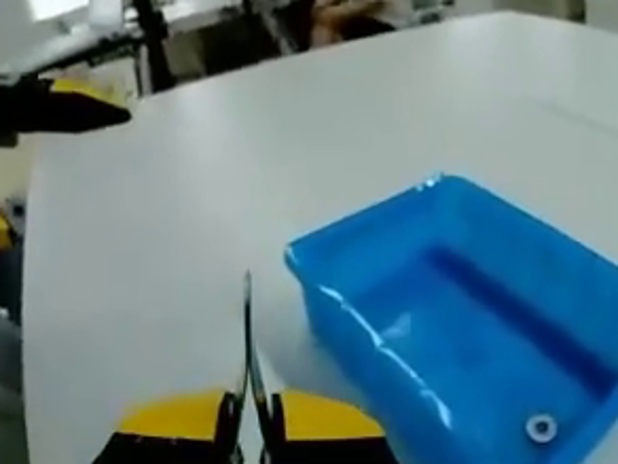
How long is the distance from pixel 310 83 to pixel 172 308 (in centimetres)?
45.2

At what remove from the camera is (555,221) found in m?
0.298

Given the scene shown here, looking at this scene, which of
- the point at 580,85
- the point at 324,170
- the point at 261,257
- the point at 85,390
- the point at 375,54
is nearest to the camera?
the point at 85,390

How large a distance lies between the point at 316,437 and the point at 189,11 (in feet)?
7.554

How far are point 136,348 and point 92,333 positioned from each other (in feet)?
0.124

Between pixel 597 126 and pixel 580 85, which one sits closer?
pixel 597 126

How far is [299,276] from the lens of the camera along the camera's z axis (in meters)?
0.214

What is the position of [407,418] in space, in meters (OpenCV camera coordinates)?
(0.042, 0.078, 0.172)

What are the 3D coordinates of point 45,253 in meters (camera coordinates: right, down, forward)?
(-0.221, 0.024, 0.332)

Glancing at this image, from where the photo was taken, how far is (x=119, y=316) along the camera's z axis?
0.876 ft

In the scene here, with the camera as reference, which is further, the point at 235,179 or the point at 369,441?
the point at 235,179

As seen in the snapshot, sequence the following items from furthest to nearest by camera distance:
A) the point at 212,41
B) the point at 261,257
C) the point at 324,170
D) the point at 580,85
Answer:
the point at 212,41, the point at 580,85, the point at 324,170, the point at 261,257

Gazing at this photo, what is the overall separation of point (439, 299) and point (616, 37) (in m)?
0.889

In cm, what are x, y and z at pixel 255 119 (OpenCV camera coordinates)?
(-6.5, -13.6, 52.9)

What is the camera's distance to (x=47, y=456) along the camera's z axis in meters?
0.180

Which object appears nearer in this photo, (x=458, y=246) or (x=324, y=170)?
(x=458, y=246)

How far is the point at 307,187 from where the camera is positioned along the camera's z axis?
0.379 metres

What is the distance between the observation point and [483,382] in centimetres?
20.1

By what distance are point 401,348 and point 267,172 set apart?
23.3 centimetres

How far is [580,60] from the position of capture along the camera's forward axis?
60.9 centimetres

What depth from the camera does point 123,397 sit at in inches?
8.46

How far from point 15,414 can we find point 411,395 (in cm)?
22.8

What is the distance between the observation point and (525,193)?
33.1 cm
